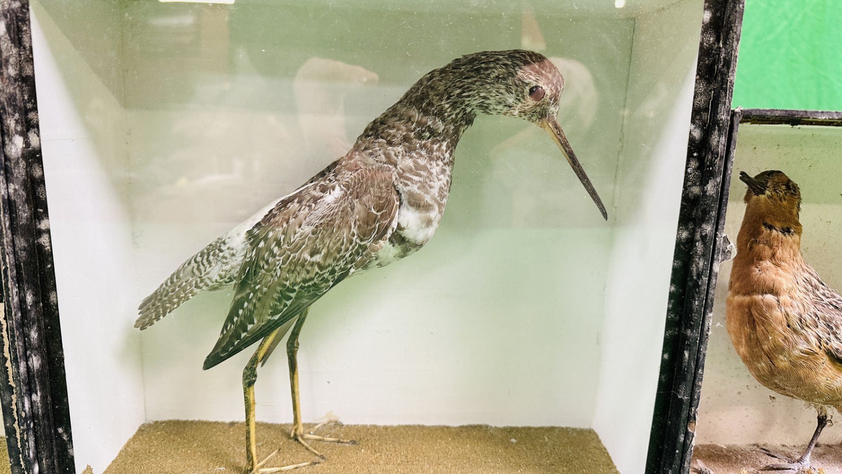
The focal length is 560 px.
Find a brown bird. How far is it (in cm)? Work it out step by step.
Location: (357, 215)
Edges: (205, 360), (542, 56)
Span in pixels = sqrt((542 - 205)^2 + (360 - 56)^2) = 454 px
Real span: about 22.0 cm
Distance from the camera = focal length * real span / span in pixels = 560 * 22.0 / 454 = 27.1 cm
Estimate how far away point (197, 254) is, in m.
0.294
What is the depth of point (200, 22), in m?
0.272
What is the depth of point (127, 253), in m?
0.295
